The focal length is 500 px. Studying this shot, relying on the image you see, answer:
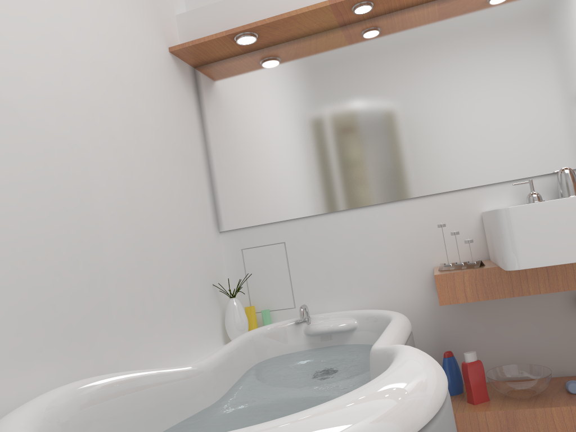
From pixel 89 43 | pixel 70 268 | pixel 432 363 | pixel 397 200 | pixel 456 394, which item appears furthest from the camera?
pixel 397 200

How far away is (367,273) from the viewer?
239 centimetres

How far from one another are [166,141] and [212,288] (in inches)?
28.7

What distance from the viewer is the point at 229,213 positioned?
8.49 feet

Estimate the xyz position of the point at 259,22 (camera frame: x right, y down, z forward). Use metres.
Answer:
(-0.13, -0.88, 2.28)

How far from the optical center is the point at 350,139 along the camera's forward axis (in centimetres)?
242

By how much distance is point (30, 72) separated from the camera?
58.8 inches

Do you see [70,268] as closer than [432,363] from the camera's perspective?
No

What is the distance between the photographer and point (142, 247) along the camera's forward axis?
190 cm

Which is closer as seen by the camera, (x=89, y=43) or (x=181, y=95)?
(x=89, y=43)

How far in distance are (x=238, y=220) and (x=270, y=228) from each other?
0.17 metres

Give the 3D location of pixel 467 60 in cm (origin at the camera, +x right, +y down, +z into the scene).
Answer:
(82, -71, 227)

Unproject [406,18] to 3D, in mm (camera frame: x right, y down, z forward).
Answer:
(561, -932, 2351)

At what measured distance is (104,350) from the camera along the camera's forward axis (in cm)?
160

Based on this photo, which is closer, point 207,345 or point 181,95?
point 207,345

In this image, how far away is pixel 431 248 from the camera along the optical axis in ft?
7.59

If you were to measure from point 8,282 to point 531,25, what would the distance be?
7.40 ft

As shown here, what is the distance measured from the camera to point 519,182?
7.26ft

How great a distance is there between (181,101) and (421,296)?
148 cm

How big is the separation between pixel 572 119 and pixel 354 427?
1945 millimetres

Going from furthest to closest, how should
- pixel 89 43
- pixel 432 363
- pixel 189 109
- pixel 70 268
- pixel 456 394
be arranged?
pixel 189 109
pixel 456 394
pixel 89 43
pixel 70 268
pixel 432 363

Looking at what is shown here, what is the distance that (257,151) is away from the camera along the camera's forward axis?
8.37 feet

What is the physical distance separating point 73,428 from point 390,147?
1748 mm
